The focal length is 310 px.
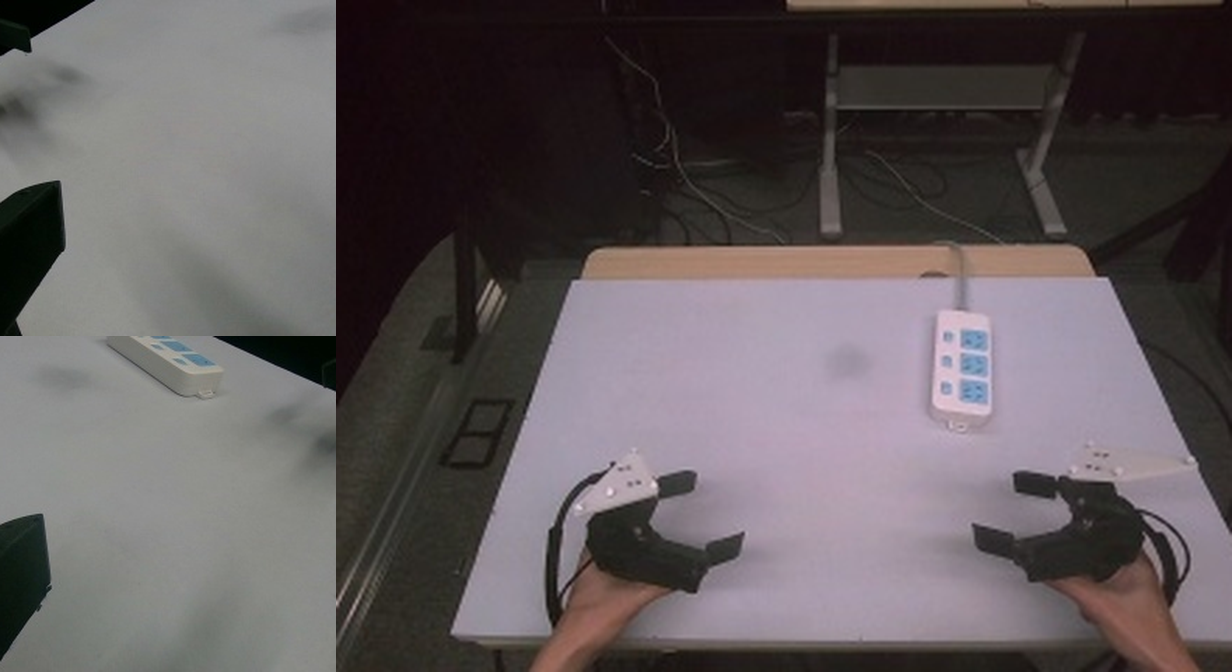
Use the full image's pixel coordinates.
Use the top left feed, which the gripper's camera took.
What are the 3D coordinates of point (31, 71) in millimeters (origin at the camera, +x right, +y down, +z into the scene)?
(-193, -136, 435)

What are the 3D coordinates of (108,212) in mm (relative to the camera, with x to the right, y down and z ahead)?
(-42, 31, 217)

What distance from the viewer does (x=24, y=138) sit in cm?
32.2

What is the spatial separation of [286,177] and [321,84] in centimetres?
9.2

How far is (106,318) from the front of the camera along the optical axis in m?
0.167

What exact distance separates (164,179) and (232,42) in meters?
0.177

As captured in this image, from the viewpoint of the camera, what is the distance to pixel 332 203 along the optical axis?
16.6 centimetres

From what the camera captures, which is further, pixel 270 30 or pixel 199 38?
pixel 199 38

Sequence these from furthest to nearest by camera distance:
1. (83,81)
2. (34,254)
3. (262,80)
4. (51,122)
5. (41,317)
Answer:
1. (83,81)
2. (51,122)
3. (262,80)
4. (41,317)
5. (34,254)

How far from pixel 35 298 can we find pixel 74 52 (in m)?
0.343

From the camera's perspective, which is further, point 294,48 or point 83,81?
point 83,81

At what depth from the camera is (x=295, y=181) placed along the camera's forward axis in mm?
182

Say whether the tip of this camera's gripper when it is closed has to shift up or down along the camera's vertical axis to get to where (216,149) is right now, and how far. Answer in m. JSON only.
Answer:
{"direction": "up", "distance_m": 0.020}

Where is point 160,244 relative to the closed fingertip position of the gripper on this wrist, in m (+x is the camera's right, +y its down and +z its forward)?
(-0.017, 0.040, 0.074)

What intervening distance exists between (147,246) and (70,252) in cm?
5.6

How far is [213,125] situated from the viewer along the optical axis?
0.238 m

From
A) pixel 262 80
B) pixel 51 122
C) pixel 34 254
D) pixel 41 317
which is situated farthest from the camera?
pixel 51 122

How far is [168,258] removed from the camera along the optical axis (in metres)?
0.178

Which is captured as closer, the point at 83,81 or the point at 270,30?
the point at 270,30

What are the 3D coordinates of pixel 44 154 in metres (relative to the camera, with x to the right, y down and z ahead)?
(-0.117, -0.013, 0.290)

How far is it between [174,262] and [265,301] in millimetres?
54

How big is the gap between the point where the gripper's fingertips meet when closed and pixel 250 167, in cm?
9.8

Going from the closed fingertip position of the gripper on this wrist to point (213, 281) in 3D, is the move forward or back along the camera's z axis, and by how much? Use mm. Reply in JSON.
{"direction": "forward", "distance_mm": 48}

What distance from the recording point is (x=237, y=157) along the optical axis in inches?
8.24

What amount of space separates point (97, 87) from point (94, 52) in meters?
0.092

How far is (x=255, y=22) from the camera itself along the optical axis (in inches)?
12.56

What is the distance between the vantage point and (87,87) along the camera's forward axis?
1.143 ft
